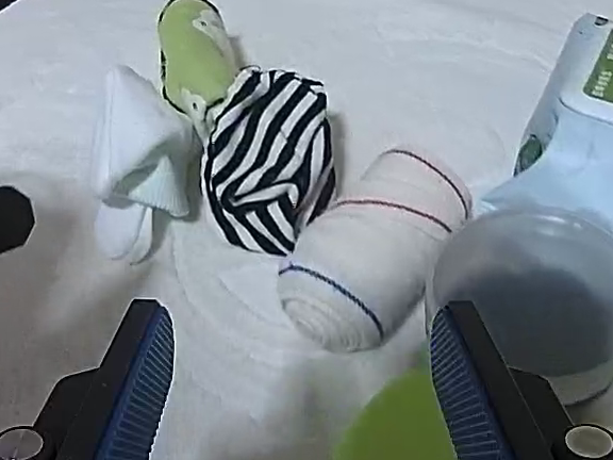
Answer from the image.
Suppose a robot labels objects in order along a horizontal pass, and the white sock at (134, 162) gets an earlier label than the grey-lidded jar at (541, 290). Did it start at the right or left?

left

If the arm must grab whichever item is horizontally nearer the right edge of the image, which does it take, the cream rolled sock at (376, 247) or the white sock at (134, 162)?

the cream rolled sock

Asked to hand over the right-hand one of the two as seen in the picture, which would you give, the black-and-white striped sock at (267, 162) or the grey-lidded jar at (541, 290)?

the grey-lidded jar

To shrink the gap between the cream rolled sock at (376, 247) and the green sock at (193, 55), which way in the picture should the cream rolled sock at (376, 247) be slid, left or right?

left

